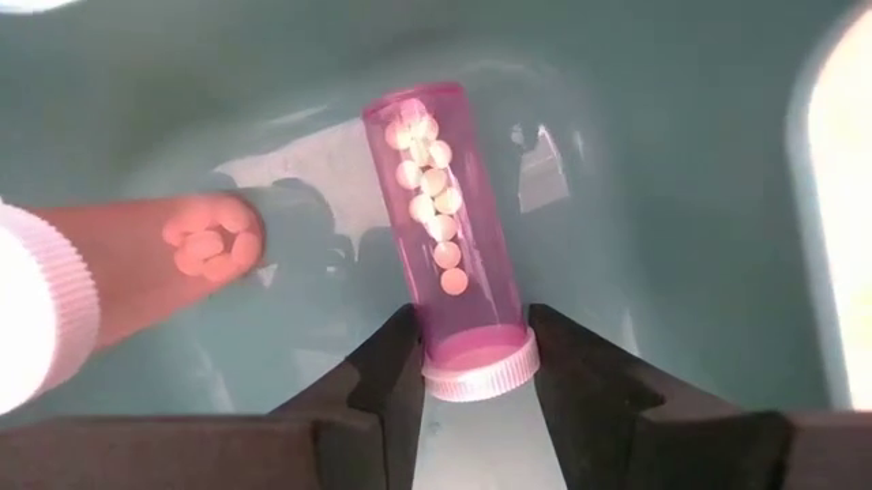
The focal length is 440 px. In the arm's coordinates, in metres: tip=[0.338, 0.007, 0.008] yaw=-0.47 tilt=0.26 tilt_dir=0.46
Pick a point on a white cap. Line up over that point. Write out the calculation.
White cap: at (49, 304)
Going straight down, the gripper lands at: (480, 325)
Offset right in the picture ≈ -0.063 m
Offset up in the picture ≈ 0.021 m
Picture right, in the arm's axes = (cos(yaw), sin(yaw)) = (cos(-0.47), sin(-0.47)) = (0.892, -0.453)
Picture up, in the arm's axes = (-sin(yaw), cos(yaw)) = (0.453, 0.892)
Move = offset right · picture right + offset up · picture up = -0.063 · (0.892, -0.453) + 0.021 · (0.453, 0.892) = (-0.047, 0.047) m
New position = tip + move = (0.338, 0.007) + (-0.047, 0.047) = (0.291, 0.054) m
Distance to move = √((-0.047)² + 0.047²) = 0.066 m
Lined up already (within 0.02 m)? 0.066 ≥ 0.02, so no
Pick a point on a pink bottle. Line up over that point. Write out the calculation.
Pink bottle: at (480, 340)
Going straight down, the gripper lands at: (480, 325)
Offset right in the picture ≈ -0.004 m
Offset up in the picture ≈ 0.001 m
Picture right, in the arm's axes = (cos(yaw), sin(yaw)) = (cos(-0.47), sin(-0.47)) = (0.892, -0.453)
Picture up, in the arm's axes = (-sin(yaw), cos(yaw)) = (0.453, 0.892)
Move = offset right · picture right + offset up · picture up = -0.004 · (0.892, -0.453) + 0.001 · (0.453, 0.892) = (-0.003, 0.003) m
New position = tip + move = (0.338, 0.007) + (-0.003, 0.003) = (0.335, 0.010) m
Distance to move = √((-0.003)² + 0.003²) = 0.004 m
Lined up already (within 0.02 m)? 0.004 < 0.02, so yes
